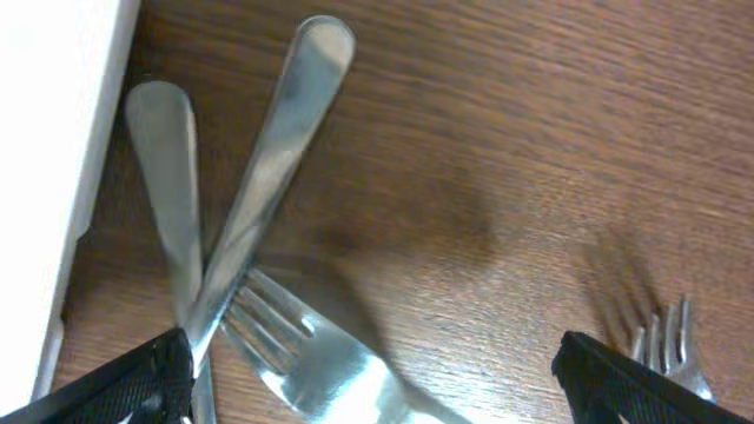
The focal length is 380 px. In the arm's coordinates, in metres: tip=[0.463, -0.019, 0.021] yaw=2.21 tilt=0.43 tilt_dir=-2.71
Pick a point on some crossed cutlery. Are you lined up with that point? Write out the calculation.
Crossed cutlery: pixel (198, 289)
Spot straight below the gripper: (365, 319)
Gap right in the image ≈ -0.051 m
Gap up in the image ≈ 0.010 m
Image right, in the arm's axes = (cos(yaw), sin(yaw)) = (cos(2.21), sin(2.21)) = (-0.597, 0.803)
Image up, in the arm's axes = (-sin(yaw), cos(yaw)) = (-0.803, -0.597)
Move = gap right · image right + gap up · image up = -0.051 · (-0.597, 0.803) + 0.010 · (-0.803, -0.597) = (0.022, -0.047) m
Goal = tip + move = (0.463, -0.019) + (0.022, -0.047) = (0.485, -0.066) m
Length of the move = √(0.022² + (-0.047)²) = 0.052 m
Lined up (within 0.02 m)? 0.052 ≥ 0.02, so no
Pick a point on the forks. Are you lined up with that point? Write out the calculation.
Forks: pixel (313, 365)
Spot straight below the gripper: (365, 319)
Gap right in the image ≈ -0.016 m
Gap up in the image ≈ -0.014 m
Image right, in the arm's axes = (cos(yaw), sin(yaw)) = (cos(2.21), sin(2.21)) = (-0.597, 0.803)
Image up, in the arm's axes = (-sin(yaw), cos(yaw)) = (-0.803, -0.597)
Move = gap right · image right + gap up · image up = -0.016 · (-0.597, 0.803) + (-0.014) · (-0.803, -0.597) = (0.021, -0.004) m
Goal = tip + move = (0.463, -0.019) + (0.021, -0.004) = (0.484, -0.023) m
Length of the move = √(0.021² + (-0.004)²) = 0.021 m
Lined up (within 0.02 m)? 0.021 ≥ 0.02, so no
